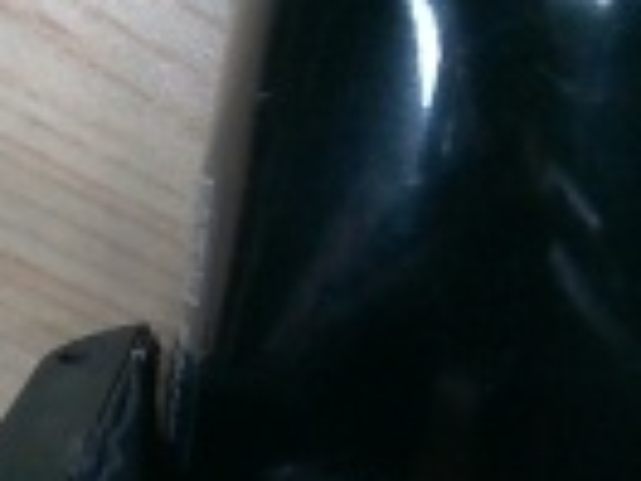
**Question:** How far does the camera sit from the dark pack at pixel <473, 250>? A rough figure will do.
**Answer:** 3 in

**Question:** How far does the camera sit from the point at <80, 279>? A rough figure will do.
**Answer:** 4 in

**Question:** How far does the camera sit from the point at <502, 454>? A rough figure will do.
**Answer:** 3 in

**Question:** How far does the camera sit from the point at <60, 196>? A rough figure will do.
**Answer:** 4 in

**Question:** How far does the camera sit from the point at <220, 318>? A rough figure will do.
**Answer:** 3 in

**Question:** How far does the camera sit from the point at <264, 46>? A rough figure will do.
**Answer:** 3 in

